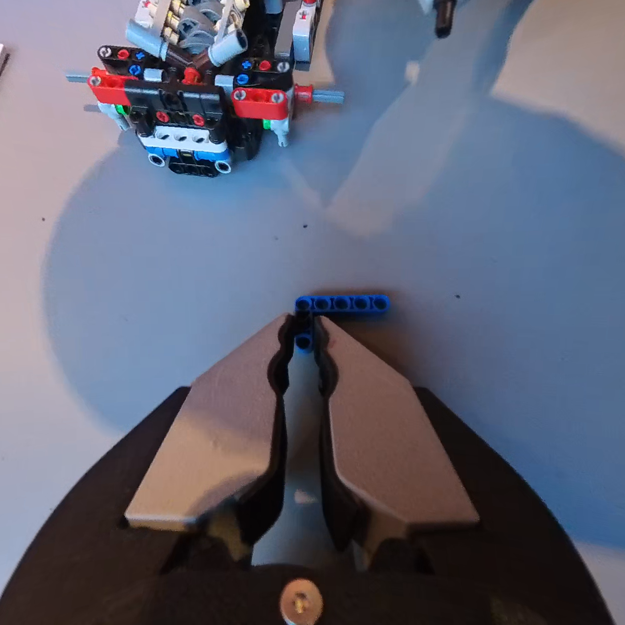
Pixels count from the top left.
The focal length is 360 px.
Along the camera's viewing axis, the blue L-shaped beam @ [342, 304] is fifteen centimetres out.
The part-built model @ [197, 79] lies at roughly seventeen centimetres from the camera.
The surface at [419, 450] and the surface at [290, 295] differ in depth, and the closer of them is the surface at [419, 450].
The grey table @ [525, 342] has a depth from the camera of fifteen centimetres.
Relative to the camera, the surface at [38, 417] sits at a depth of fourteen centimetres.
